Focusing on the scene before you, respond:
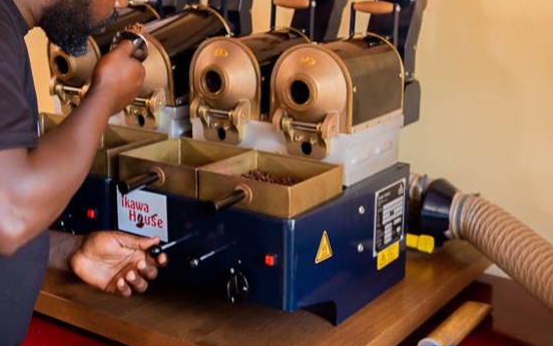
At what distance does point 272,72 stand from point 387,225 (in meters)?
0.34

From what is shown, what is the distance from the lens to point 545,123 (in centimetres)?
170

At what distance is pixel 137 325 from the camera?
1392 mm

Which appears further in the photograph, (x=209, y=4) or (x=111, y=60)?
(x=209, y=4)

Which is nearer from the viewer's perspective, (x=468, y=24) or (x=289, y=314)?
(x=289, y=314)

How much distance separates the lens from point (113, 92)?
1122mm

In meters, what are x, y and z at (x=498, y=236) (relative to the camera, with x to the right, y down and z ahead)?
(0.40, 0.11, 1.55)

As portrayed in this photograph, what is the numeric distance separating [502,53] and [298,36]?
425 mm

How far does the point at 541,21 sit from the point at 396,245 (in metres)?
0.53

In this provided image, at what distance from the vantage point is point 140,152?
151cm

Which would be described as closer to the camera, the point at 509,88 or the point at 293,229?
the point at 293,229

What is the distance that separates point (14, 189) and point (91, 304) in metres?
0.61

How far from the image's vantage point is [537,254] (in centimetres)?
149

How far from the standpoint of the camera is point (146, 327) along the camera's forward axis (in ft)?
4.54

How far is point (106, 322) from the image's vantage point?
143cm

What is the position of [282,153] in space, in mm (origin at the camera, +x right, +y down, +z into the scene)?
(9, -34, 1471)

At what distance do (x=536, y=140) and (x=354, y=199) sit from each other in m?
0.51

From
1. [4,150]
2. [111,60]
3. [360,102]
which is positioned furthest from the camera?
[360,102]

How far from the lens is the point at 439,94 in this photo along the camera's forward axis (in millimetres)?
1807

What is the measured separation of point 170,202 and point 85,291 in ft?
0.91

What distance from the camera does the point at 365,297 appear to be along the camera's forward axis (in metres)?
1.49

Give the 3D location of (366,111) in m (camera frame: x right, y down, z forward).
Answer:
(0.15, -0.10, 1.43)

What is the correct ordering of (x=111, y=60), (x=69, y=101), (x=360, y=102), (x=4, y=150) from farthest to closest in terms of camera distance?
(x=69, y=101)
(x=360, y=102)
(x=111, y=60)
(x=4, y=150)
